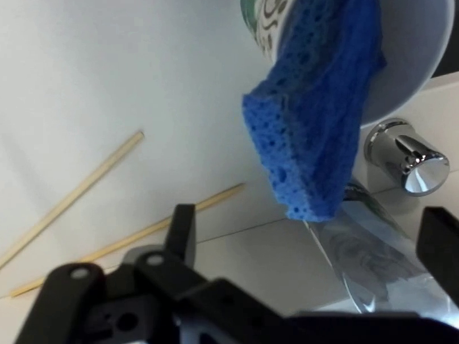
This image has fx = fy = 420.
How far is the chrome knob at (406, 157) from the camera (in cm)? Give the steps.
True span: about 4.2 cm
Opposite edges: (389, 178), (423, 138)
Span in pixels = sqrt((423 - 389)^2 + (178 - 138)^2) = 52 px
Distance from the camera = focal length * true span / span in pixels = 420 * 4.2 / 52 = 33.9 cm
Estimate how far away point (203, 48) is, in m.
0.28
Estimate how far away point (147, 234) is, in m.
0.36
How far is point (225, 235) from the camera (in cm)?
38.6
